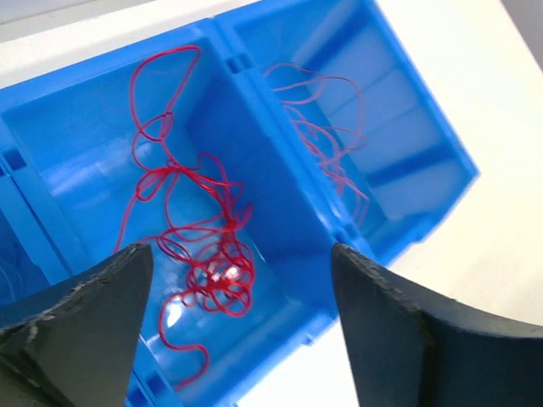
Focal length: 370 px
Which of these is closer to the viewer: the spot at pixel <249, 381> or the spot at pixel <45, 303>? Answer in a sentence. Of the spot at pixel <249, 381> and the spot at pixel <45, 303>, the lower depth value goes to the spot at pixel <45, 303>.
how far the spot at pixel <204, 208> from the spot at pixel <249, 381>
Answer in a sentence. The spot at pixel <204, 208> and the spot at pixel <249, 381> are 145 mm apart.
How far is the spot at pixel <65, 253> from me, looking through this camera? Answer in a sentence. In camera coordinates, the spot at pixel <65, 253> has a depth of 176 mm.
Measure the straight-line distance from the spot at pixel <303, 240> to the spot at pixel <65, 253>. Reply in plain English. Straight-line distance, the spot at pixel <303, 240> to the spot at pixel <65, 253>: 158 mm.
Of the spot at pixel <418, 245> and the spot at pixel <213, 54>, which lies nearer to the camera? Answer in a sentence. Looking at the spot at pixel <418, 245> and the spot at pixel <213, 54>, what sits nearer the lens is the spot at pixel <213, 54>.
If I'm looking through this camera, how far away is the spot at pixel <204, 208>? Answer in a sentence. Along the camera's viewing axis, the spot at pixel <204, 208> is 324 mm out.
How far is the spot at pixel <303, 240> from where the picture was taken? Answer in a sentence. The depth at the spot at pixel <303, 240> is 272 mm.
